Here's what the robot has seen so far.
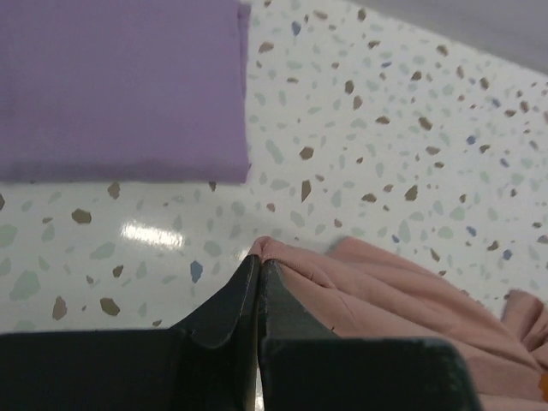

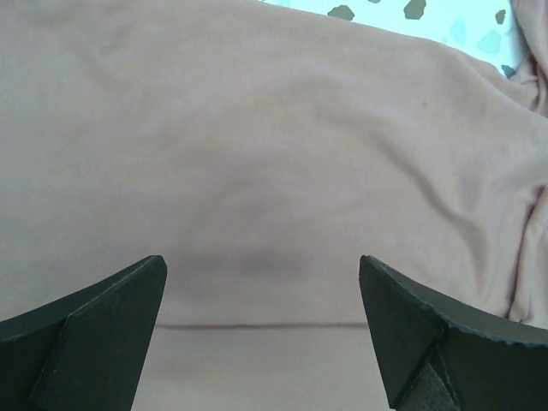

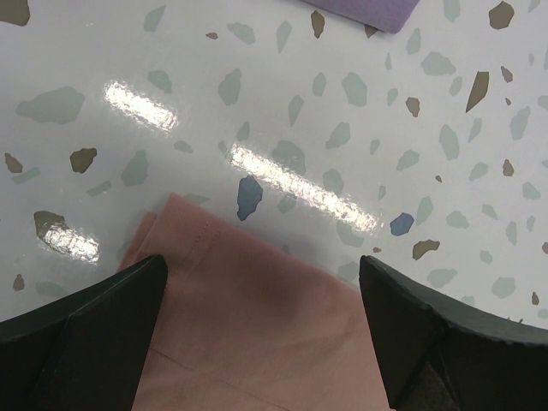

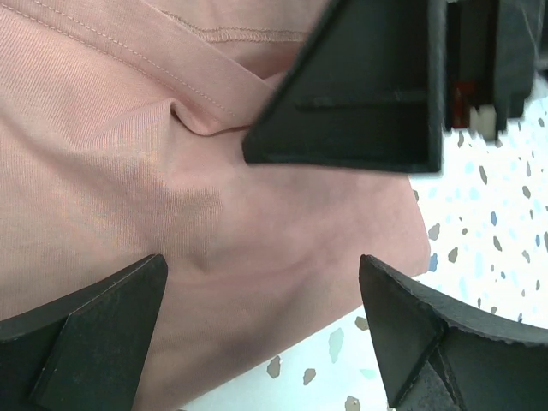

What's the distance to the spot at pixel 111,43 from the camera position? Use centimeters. Approx. 13.6 cm.
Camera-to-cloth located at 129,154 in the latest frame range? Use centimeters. Approx. 12.9 cm.
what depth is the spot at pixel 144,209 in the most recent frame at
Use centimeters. Approx. 13.9 cm.
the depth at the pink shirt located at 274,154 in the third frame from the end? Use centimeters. Approx. 21.7 cm.
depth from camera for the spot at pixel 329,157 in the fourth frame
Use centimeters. Approx. 12.2 cm.
